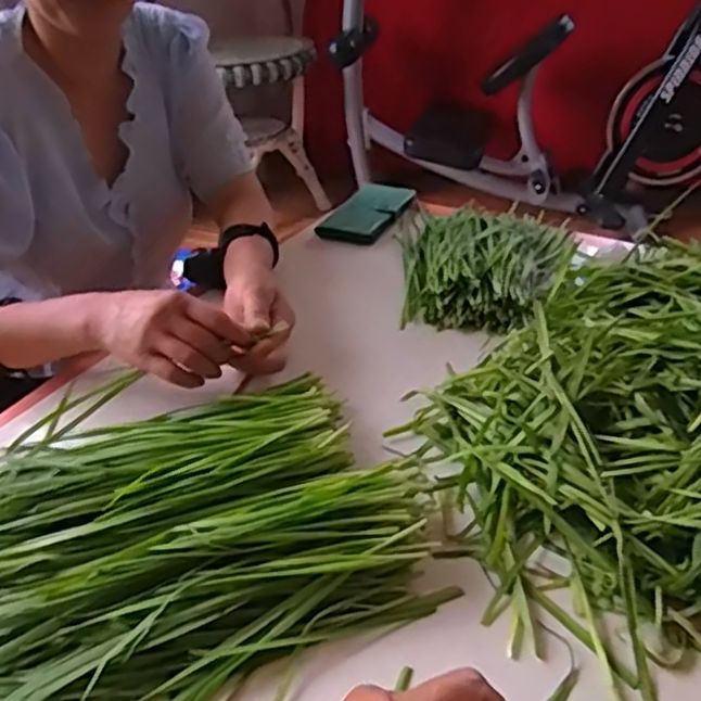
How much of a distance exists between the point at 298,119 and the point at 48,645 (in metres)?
2.503

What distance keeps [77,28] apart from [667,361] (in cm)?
68.4

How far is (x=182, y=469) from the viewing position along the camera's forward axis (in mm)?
531

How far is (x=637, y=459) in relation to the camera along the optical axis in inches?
19.73

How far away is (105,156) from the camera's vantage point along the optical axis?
2.942ft

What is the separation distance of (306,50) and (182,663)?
8.137 ft

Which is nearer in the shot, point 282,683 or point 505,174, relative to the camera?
point 282,683

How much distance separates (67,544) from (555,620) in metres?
0.324

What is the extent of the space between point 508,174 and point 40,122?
2.038m

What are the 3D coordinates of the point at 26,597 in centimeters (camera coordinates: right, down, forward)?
(-20.6, 15.7, 47.2)

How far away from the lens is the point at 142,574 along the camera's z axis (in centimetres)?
46.5

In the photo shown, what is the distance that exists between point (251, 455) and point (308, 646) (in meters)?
0.146

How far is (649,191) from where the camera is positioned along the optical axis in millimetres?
2637

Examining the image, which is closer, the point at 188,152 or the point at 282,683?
the point at 282,683

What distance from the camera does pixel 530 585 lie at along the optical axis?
1.572 ft

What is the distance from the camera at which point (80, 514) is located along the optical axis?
1.698 ft

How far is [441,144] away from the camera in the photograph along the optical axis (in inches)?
100.22

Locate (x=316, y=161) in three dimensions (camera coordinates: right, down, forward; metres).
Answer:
(-0.131, -0.723, 2.828)

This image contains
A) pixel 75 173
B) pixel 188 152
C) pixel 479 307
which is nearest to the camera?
pixel 479 307

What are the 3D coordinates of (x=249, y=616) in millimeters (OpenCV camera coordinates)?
(-62, 162, 449)

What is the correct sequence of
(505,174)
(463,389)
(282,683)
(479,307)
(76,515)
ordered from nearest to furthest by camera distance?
(282,683), (76,515), (463,389), (479,307), (505,174)

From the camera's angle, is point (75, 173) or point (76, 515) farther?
point (75, 173)

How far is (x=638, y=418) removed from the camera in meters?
0.525
